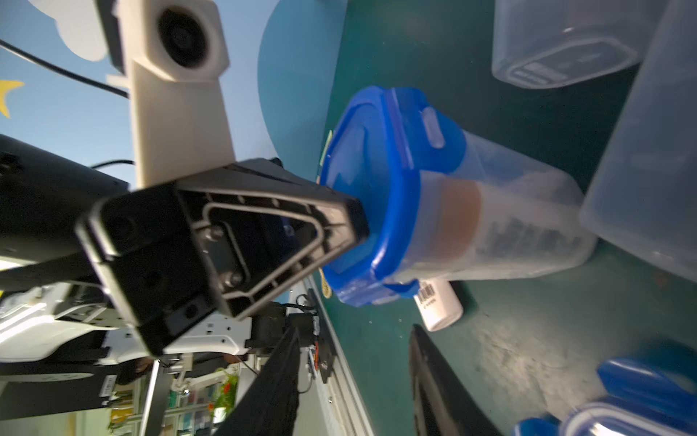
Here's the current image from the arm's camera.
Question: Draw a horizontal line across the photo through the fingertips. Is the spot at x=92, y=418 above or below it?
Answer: Below.

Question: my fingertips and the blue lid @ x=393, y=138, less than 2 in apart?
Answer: No.

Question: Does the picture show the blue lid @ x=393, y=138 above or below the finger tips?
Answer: Above.

